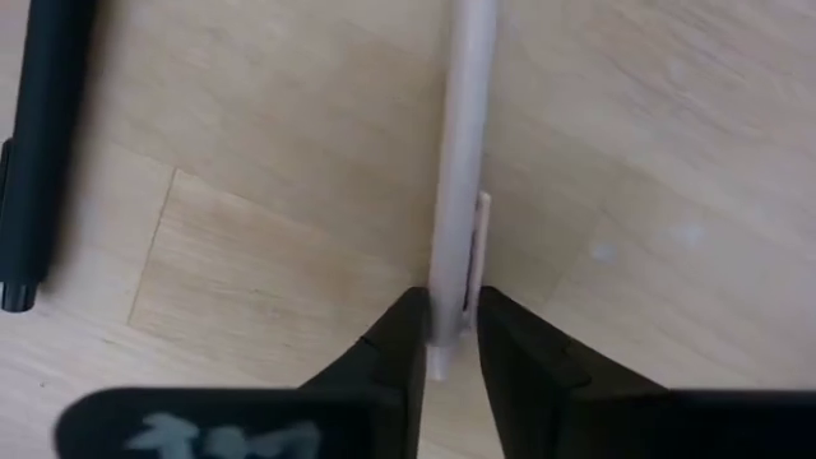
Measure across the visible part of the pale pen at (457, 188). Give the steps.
True size ~ 1.0 cm
Opposite edges: (437, 187), (483, 191)
Apparent size = sqrt((483 - 437)**2 + (191 - 187)**2) = 46 px
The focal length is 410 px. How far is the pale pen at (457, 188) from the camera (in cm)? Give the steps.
Depth = focal length * true size / apparent size = 410 * 1.0 / 46 = 8.9 cm
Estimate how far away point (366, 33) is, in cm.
7.9
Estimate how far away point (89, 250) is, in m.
0.089
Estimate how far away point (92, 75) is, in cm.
8.0
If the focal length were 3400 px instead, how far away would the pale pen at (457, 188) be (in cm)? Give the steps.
Depth = focal length * true size / apparent size = 3400 * 1.0 / 46 = 73.9 cm
